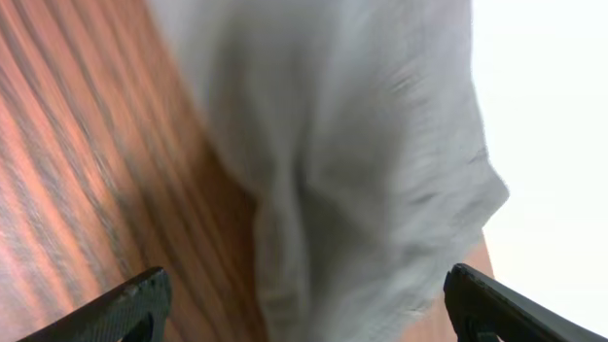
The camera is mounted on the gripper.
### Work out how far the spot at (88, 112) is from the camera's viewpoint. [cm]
13.2

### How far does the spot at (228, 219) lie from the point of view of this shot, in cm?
16.8

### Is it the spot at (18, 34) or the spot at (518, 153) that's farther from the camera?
spot at (518, 153)

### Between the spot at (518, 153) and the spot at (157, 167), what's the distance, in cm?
28.5

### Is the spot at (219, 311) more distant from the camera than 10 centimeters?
Yes

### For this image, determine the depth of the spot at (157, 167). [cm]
14.7

